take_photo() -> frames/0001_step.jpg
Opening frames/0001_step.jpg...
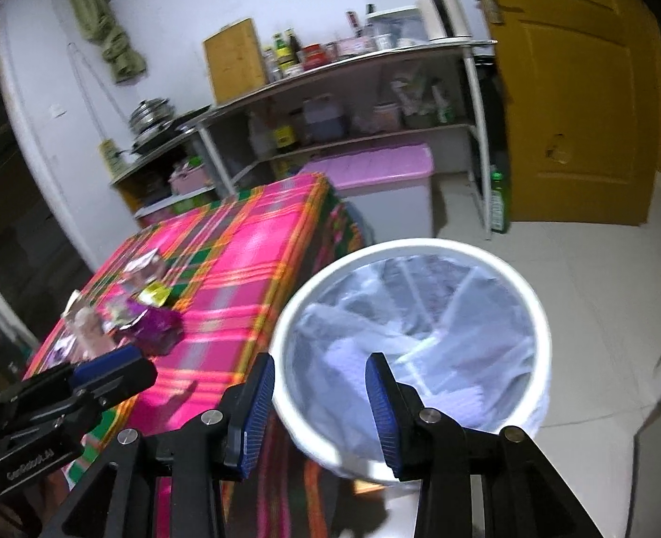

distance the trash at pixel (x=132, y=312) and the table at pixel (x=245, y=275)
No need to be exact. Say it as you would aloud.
Thirteen centimetres
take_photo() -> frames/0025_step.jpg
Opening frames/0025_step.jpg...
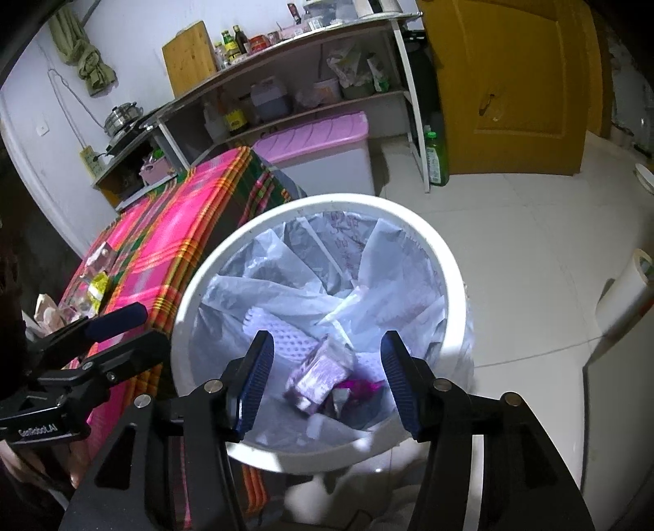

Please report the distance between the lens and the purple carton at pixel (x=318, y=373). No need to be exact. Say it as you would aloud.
Twenty-two centimetres
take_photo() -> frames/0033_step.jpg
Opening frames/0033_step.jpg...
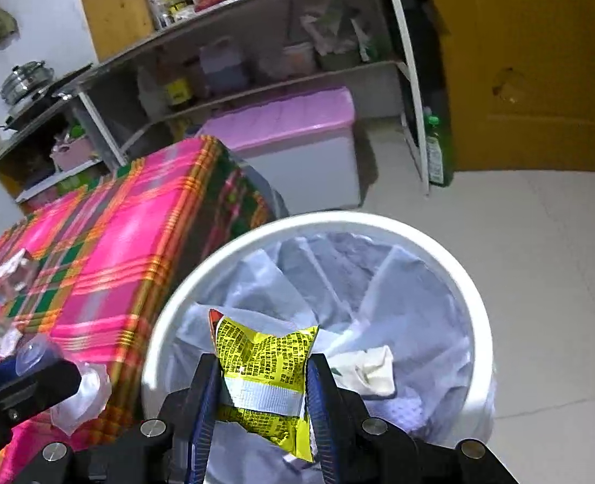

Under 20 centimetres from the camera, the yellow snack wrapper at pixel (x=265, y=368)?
Yes
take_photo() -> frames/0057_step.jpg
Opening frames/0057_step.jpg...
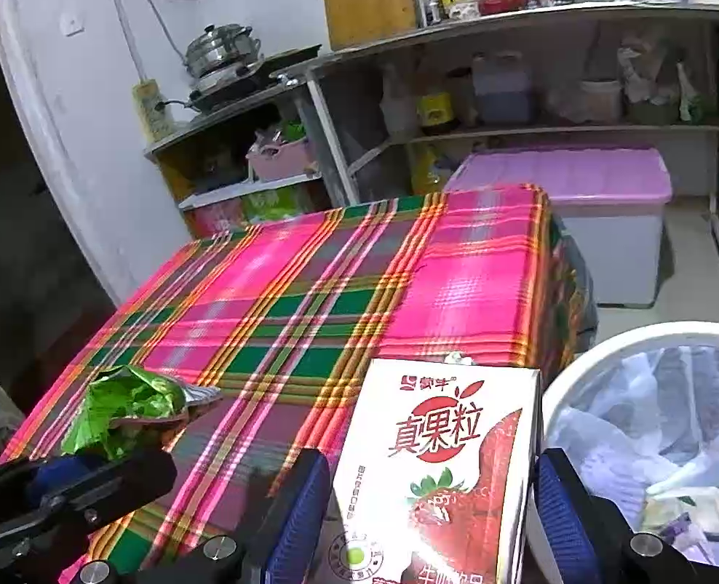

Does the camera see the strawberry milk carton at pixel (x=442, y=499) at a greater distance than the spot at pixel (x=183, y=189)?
No
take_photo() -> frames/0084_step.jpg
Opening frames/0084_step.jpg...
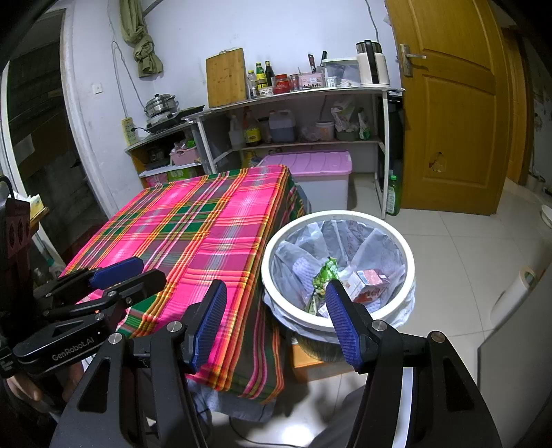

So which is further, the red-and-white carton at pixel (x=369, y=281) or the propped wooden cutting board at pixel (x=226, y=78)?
The propped wooden cutting board
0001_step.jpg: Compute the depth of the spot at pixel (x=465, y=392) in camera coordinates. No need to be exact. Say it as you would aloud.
Twenty-seven centimetres
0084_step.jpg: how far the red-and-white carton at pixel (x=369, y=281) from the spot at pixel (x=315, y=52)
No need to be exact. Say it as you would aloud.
One hundred forty-one centimetres
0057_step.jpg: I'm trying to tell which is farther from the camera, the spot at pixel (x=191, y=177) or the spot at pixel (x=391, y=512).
The spot at pixel (x=191, y=177)
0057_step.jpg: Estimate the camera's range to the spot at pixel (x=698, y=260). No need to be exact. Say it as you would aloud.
One hundred centimetres
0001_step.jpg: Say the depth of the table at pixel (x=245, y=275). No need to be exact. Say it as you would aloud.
Thirty-one centimetres
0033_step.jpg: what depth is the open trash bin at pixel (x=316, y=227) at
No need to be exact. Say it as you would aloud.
Twenty-nine centimetres
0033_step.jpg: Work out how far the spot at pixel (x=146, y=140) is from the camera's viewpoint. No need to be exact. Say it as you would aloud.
One hundred twenty-four centimetres
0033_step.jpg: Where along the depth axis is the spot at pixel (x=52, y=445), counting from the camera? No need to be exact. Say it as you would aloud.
Five centimetres
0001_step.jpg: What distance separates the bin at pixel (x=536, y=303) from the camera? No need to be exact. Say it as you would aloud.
Twenty centimetres
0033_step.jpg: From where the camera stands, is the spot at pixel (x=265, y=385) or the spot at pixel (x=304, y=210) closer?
The spot at pixel (x=265, y=385)
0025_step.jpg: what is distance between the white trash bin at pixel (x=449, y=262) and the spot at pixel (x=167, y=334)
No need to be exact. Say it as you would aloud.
Twenty-four centimetres
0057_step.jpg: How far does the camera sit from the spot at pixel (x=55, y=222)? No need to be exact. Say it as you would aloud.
Two hundred fifty-one centimetres
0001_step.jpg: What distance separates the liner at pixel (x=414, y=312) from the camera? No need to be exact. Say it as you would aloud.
Thirty-six centimetres
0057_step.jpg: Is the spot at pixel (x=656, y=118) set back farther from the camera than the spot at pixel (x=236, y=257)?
Yes
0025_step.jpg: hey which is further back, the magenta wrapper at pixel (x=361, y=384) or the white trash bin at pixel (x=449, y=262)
The magenta wrapper
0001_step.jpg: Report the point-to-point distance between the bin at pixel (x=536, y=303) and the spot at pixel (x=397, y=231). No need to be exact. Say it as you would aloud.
Eighty-six centimetres
